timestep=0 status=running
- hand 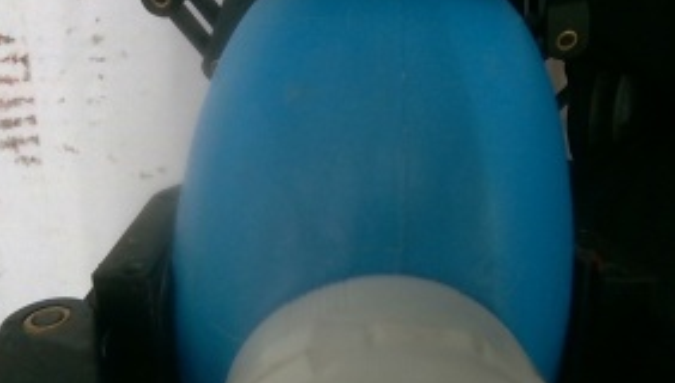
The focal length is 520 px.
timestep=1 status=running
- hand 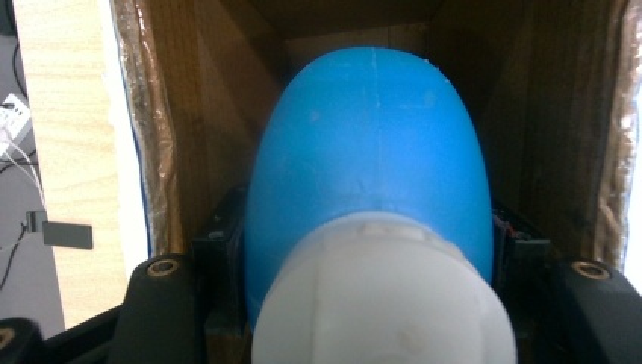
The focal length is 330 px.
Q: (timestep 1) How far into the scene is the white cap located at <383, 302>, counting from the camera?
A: The white cap located at <383, 302> sits about 5.0cm away.
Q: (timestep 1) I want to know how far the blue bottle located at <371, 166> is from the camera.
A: About 7.1cm from the camera.
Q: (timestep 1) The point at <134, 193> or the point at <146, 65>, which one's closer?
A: I'd say the point at <146, 65>.
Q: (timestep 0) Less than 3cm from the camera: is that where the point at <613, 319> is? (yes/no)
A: No
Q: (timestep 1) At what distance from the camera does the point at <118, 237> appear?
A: Depth: 28.0cm.
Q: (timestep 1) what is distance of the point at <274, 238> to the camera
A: 7.4cm from the camera.
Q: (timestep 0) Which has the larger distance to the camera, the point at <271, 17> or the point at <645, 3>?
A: That would be the point at <645, 3>.
